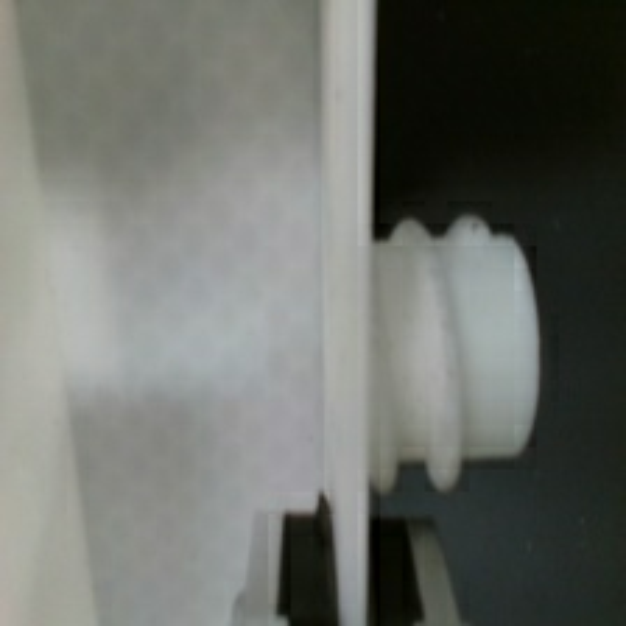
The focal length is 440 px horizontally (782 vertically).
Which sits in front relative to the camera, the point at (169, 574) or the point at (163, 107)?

the point at (163, 107)

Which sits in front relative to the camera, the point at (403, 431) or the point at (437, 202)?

the point at (403, 431)

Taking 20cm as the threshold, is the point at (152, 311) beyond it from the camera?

no

